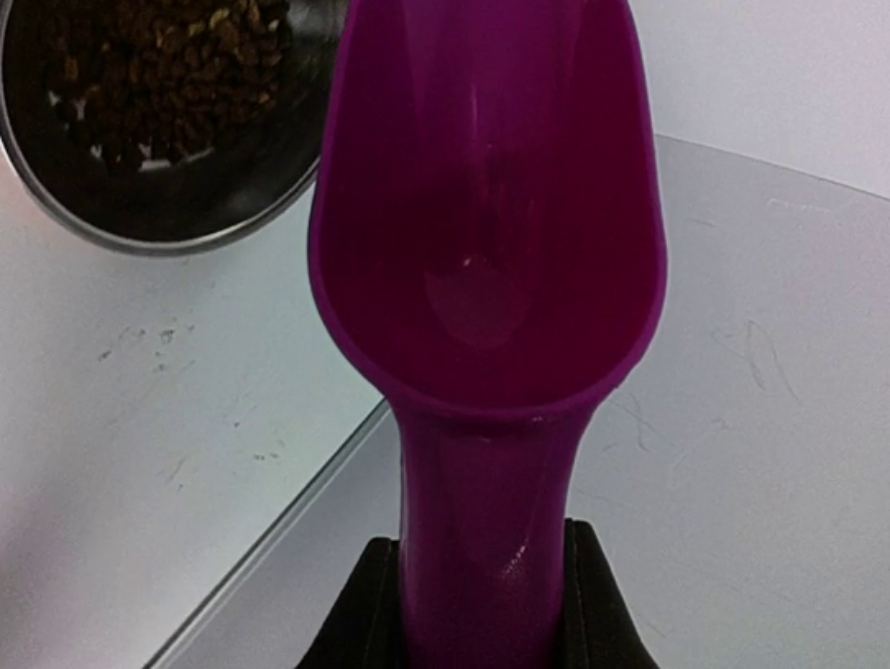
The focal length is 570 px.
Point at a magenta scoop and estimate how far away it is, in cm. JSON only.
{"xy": [490, 253], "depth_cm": 11.4}
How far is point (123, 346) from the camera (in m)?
0.229
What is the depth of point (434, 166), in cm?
11.2
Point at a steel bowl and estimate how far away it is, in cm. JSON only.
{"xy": [197, 204], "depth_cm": 19.2}
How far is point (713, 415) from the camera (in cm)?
34.5
